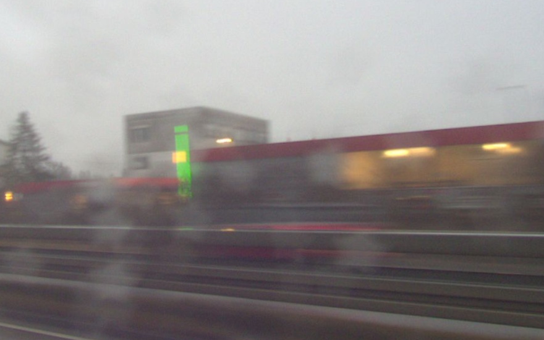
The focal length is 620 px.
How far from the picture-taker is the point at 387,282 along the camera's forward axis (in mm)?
6052

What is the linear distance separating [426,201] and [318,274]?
15.5 meters

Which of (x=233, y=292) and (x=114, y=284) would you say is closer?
(x=233, y=292)

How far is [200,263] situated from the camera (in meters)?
7.89

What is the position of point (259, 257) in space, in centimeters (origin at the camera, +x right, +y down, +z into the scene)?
(-15, 95, 698)

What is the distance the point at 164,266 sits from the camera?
763 centimetres

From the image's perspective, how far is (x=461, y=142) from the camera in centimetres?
3939

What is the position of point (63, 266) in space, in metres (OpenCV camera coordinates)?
(-2.91, 1.31, 8.29)

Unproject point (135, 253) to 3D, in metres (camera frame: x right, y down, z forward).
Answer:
(-1.81, 1.07, 8.03)

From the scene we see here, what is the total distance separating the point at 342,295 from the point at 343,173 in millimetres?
18202

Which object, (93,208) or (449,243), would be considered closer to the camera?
(449,243)

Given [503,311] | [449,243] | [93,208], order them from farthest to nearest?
[93,208] → [449,243] → [503,311]

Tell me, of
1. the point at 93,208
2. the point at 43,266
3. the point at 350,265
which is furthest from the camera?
the point at 93,208

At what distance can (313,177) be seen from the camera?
2397 centimetres

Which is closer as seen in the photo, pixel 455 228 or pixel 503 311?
pixel 503 311

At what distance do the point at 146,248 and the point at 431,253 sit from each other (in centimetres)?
370

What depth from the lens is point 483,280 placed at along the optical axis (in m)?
6.32

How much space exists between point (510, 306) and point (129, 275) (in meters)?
4.29

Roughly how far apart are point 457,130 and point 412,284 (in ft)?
115

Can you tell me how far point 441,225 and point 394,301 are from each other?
2.58ft

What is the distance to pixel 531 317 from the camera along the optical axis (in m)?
5.38

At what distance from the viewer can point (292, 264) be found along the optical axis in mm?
7364

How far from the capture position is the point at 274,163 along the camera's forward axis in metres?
24.2
